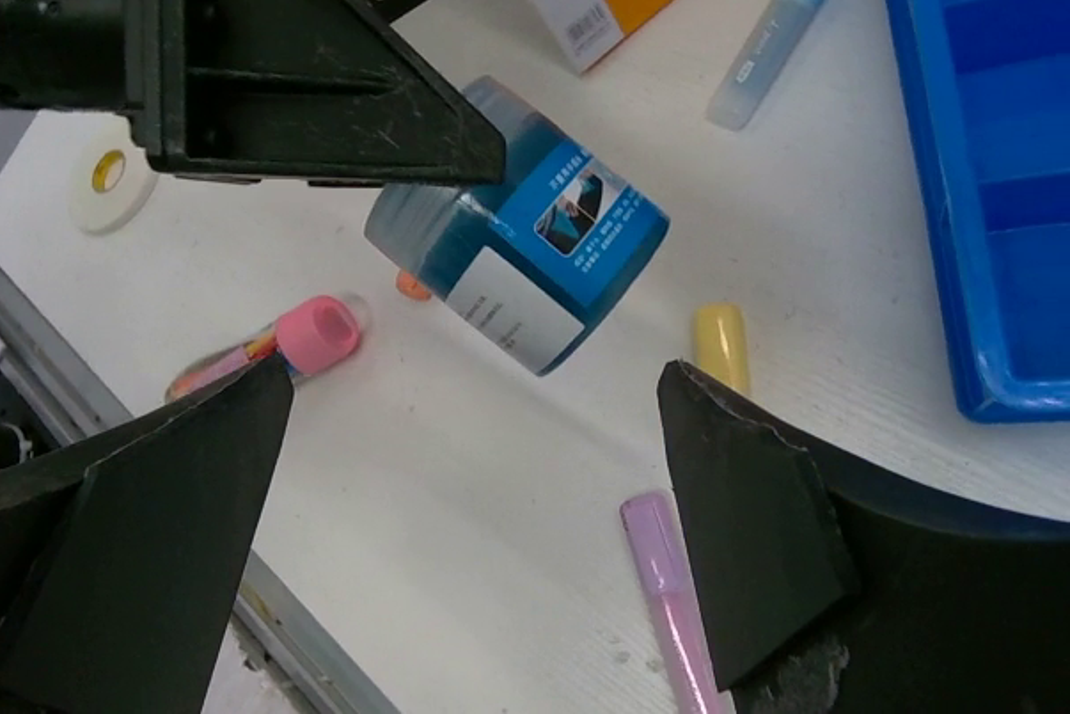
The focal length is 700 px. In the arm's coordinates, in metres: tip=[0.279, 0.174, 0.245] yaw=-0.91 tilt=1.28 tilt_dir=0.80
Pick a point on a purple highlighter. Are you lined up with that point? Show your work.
Purple highlighter: at (650, 526)
Spot straight below the gripper: (686, 482)
Offset right in the image: about -0.015 m
Offset up in the image: about -0.021 m
Image right, in the arm's axes = (cos(yaw), sin(yaw)) = (cos(-0.91), sin(-0.91)) = (0.614, -0.790)
Image up, in the arm's axes = (-sin(yaw), cos(yaw)) = (0.790, 0.614)
Move = offset right * image right + offset up * image up = -0.015 * (0.614, -0.790) + (-0.021) * (0.790, 0.614) = (-0.026, -0.001) m
New position = tip + move = (0.279, 0.174) + (-0.026, -0.001) = (0.253, 0.173) m
Length of the move = sqrt((-0.026)^2 + (-0.001)^2) = 0.026 m
Lined up (within 0.02 m)? 0.026 >= 0.02, so no
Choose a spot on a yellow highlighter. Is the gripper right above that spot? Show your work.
Yellow highlighter: at (717, 331)
Spot straight below the gripper: (686, 482)
Offset right in the image: about 0.025 m
Offset up in the image: about 0.068 m
Image right, in the arm's axes = (cos(yaw), sin(yaw)) = (cos(-0.91), sin(-0.91)) = (0.614, -0.790)
Image up, in the arm's axes = (-sin(yaw), cos(yaw)) = (0.790, 0.614)
Move = offset right * image right + offset up * image up = 0.025 * (0.614, -0.790) + 0.068 * (0.790, 0.614) = (0.069, 0.022) m
New position = tip + move = (0.279, 0.174) + (0.069, 0.022) = (0.348, 0.196) m
Length of the move = sqrt(0.069^2 + 0.022^2) = 0.072 m
Lined up (within 0.02 m)? 0.072 >= 0.02, so no
